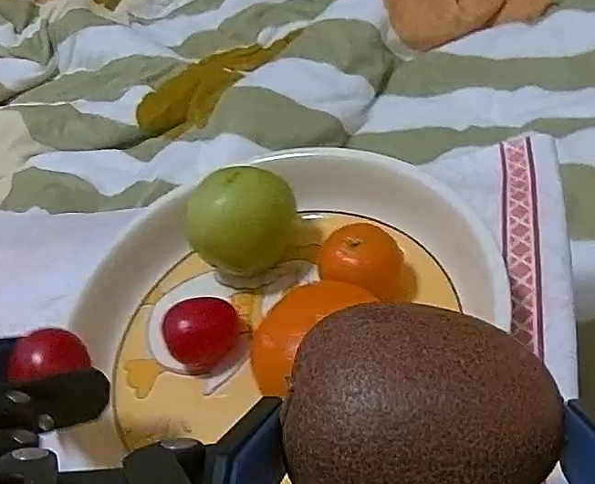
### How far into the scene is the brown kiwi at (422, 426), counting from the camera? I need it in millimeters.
115

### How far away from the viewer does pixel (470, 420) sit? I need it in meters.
0.115

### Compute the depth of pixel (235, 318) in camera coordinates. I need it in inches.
11.8

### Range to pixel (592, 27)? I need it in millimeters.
707

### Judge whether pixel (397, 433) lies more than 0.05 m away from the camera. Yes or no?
Yes.

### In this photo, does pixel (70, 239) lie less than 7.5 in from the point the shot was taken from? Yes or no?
No.

